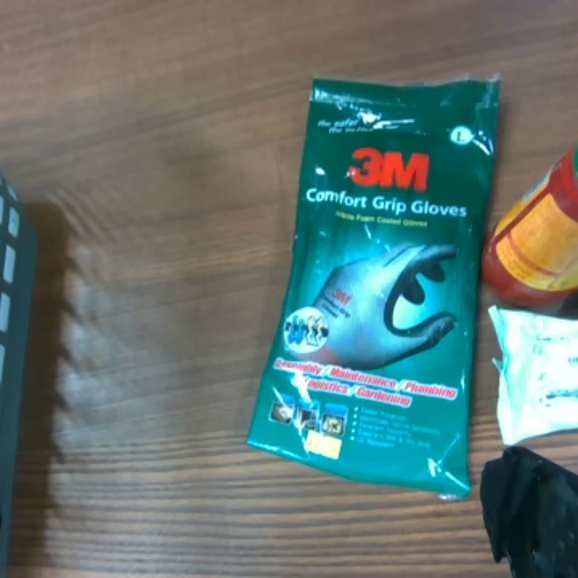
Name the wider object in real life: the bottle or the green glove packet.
the green glove packet
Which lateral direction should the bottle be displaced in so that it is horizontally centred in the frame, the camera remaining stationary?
left
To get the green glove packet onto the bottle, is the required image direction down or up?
up
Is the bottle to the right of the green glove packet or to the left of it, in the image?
right
